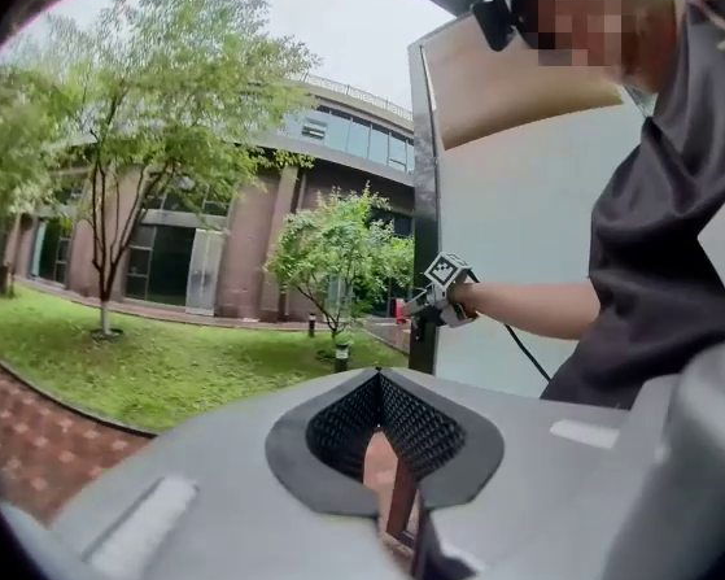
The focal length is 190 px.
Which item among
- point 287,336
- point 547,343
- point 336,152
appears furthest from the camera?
point 336,152

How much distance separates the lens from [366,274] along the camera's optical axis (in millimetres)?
2968

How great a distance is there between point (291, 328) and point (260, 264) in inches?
94.48

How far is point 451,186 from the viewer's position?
2.281ft

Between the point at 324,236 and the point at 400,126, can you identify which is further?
the point at 400,126

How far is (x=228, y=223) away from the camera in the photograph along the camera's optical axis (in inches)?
212.86

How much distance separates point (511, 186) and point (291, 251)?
2870 mm

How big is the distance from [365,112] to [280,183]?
215.14 inches

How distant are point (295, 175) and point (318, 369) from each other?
6.216 metres

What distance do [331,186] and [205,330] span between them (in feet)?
19.597

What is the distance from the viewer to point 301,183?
617.3 cm

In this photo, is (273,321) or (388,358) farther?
(273,321)

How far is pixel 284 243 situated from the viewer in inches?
111.65

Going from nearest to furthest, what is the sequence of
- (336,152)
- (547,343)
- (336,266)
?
(547,343) → (336,266) → (336,152)

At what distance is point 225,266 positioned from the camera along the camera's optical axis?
212.43 inches

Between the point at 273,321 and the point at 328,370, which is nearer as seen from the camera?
the point at 328,370

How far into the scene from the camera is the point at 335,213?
10.547 ft

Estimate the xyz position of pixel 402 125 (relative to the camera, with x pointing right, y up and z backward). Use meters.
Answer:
(1.818, 7.825, -7.394)

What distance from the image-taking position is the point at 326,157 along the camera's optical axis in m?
5.936

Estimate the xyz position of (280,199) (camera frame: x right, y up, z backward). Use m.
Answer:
(-2.695, 2.924, -5.779)

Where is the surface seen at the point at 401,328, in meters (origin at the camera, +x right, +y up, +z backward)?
(1.205, -1.225, -5.985)

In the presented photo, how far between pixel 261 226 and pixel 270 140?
295.0cm

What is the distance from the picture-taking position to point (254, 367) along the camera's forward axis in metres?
2.405
